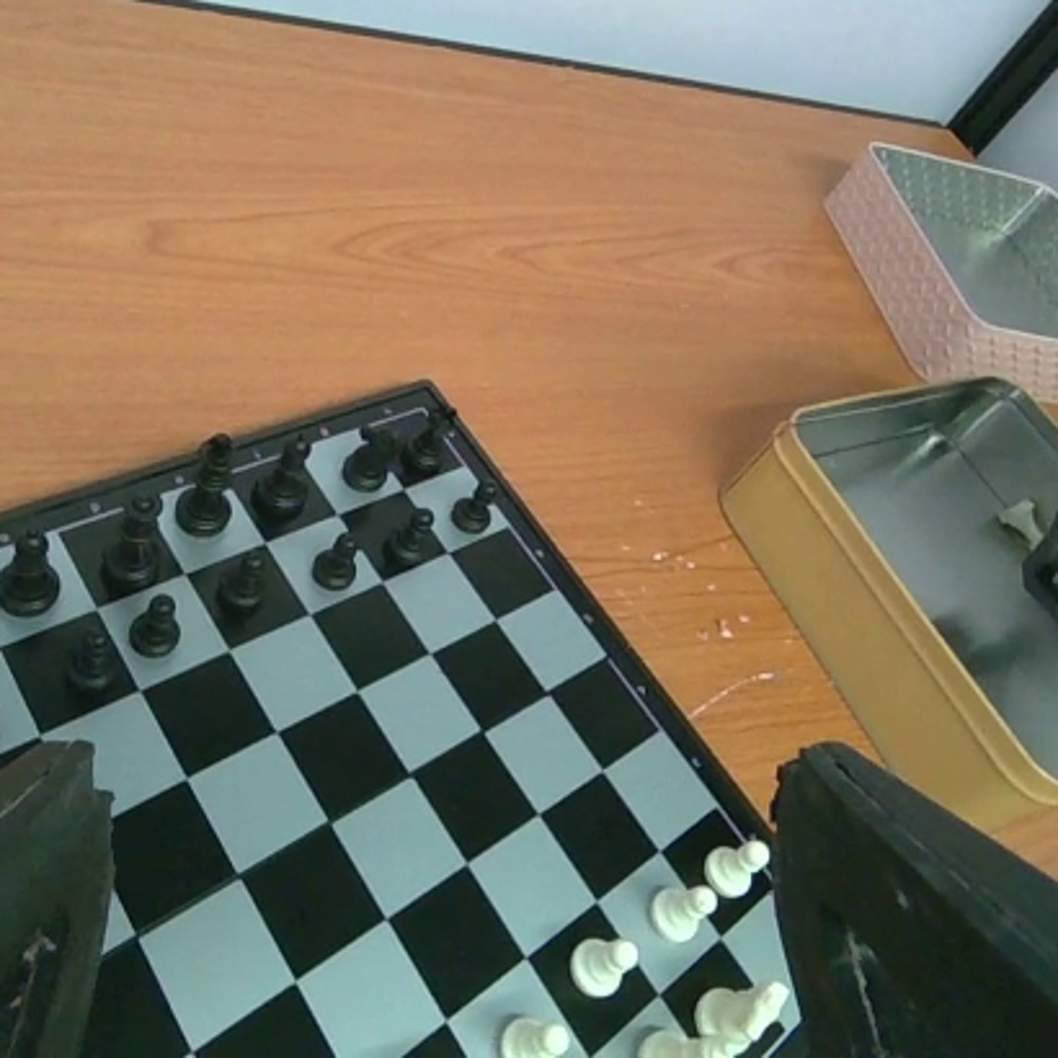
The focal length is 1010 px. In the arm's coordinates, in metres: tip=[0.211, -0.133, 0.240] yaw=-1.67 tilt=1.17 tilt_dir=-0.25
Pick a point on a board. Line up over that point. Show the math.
Board: at (401, 785)
Spot straight below the gripper: below the image
Gap right in the image ~ 0.060 m
Gap up in the image ~ 0.091 m
Image right, in the arm's axes = (cos(yaw), sin(yaw)) = (cos(-1.67), sin(-1.67)) = (-0.099, -0.995)
Image up, in the arm's axes = (-sin(yaw), cos(yaw)) = (0.995, -0.099)
Move = gap right * image right + gap up * image up = 0.060 * (-0.099, -0.995) + 0.091 * (0.995, -0.099) = (0.085, -0.069) m
New position = tip + move = (0.211, -0.133) + (0.085, -0.069) = (0.296, -0.202) m
Length of the move = sqrt(0.085**2 + (-0.069)**2) = 0.109 m
Lined up already (within 0.02 m)? 0.109 >= 0.02, so no
